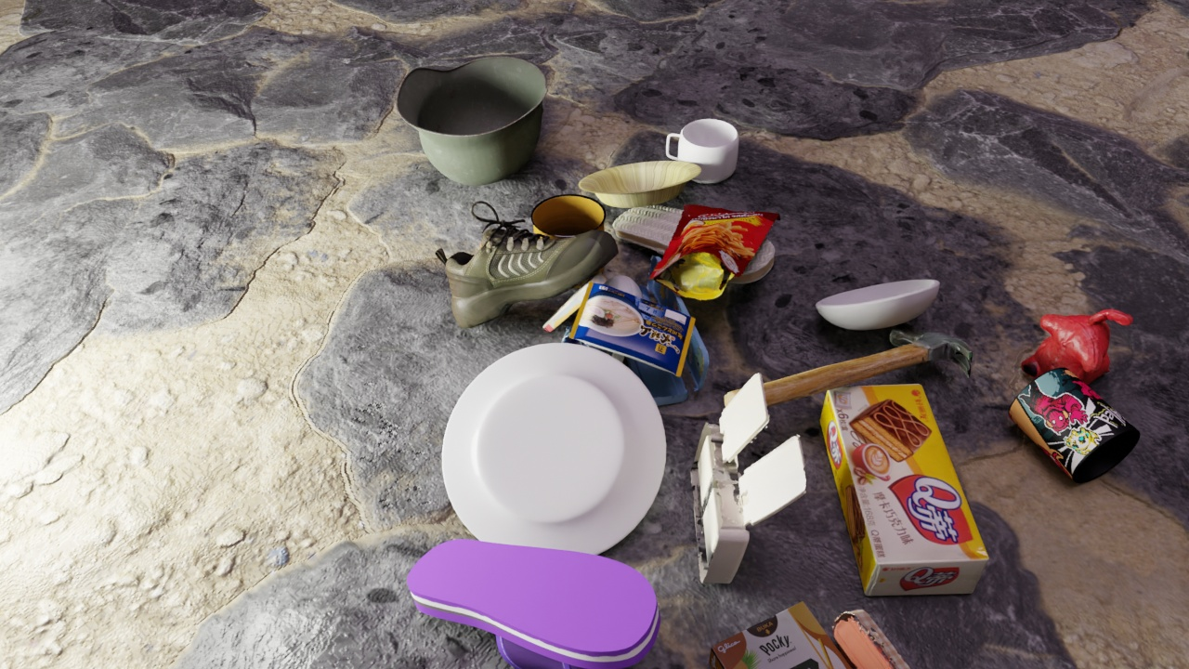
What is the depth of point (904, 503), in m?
0.86
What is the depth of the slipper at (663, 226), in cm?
119.7
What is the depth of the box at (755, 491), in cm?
83.6
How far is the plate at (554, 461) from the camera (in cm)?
90.7
